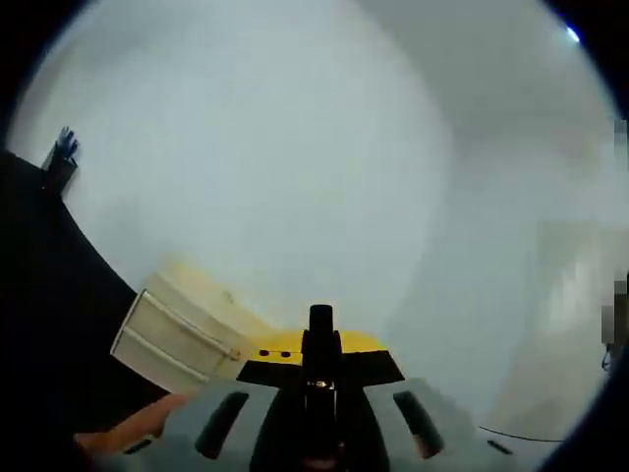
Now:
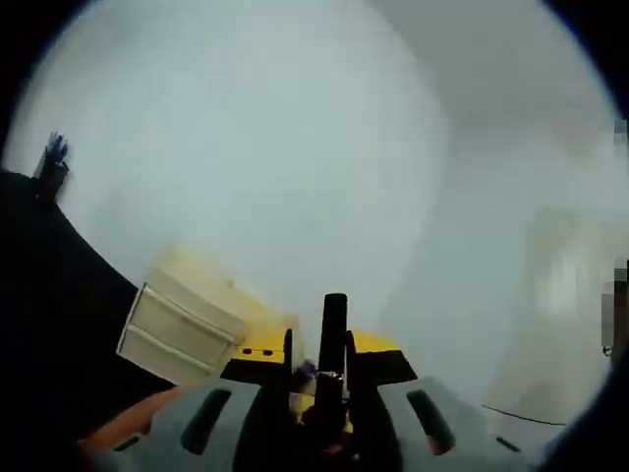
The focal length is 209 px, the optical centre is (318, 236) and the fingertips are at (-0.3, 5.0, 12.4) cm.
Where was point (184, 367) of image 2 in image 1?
[179, 375]
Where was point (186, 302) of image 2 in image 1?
[183, 310]
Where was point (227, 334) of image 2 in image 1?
[223, 346]
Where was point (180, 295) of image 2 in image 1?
[178, 303]
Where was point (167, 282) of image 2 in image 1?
[166, 290]
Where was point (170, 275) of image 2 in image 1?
[170, 284]
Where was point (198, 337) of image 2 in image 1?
[193, 346]
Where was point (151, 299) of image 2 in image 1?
[150, 305]
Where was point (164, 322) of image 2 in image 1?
[161, 328]
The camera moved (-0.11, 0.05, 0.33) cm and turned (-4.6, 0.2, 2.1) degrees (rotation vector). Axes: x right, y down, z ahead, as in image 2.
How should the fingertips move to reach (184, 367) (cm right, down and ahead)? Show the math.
In image 1: (179, 375)
Lens distortion: too large to triangulate
Estimated depth ≈ 18.1 cm
Right of the camera ≈ -16.8 cm
Down from the camera ≈ 16.4 cm
Offset = (right, down, depth) - fingertips = (-16.8, 16.4, 18.1) - (-0.3, 5.0, 12.4) = (-16.5, 11.4, 5.7) cm
If I closed now, would that point be between the fingertips? no
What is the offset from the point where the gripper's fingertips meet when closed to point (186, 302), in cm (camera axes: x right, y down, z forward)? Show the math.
In image 1: (183, 310)
Lens distortion: too large to triangulate
Estimated depth ≈ 18.6 cm
Right of the camera ≈ -14.5 cm
Down from the camera ≈ 7.2 cm
Offset = (right, down, depth) - fingertips = (-14.5, 7.2, 18.6) - (-0.3, 5.0, 12.4) = (-14.2, 2.2, 6.2) cm
If I closed now, would that point be between the fingertips? no
